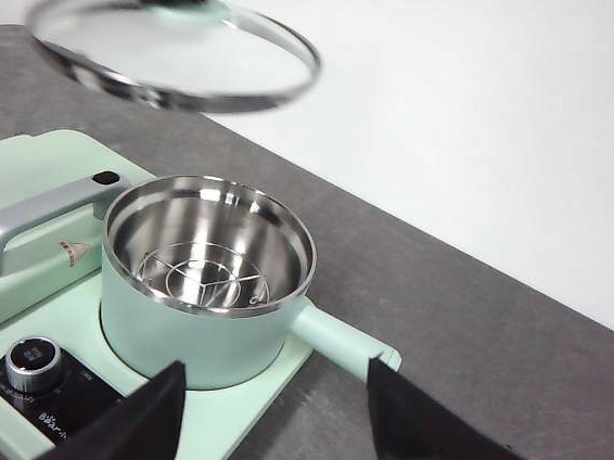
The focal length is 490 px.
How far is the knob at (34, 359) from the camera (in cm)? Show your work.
Physical size ≈ 3.7 cm
Edges: (34, 336), (34, 392)
Size in the image = 392 − 336 = 56 px
Distance from the camera = focal length × physical size / size in the image = 490 × 3.7 / 56 = 32.4 cm
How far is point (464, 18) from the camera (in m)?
0.592
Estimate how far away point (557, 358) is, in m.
0.578
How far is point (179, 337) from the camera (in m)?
0.322
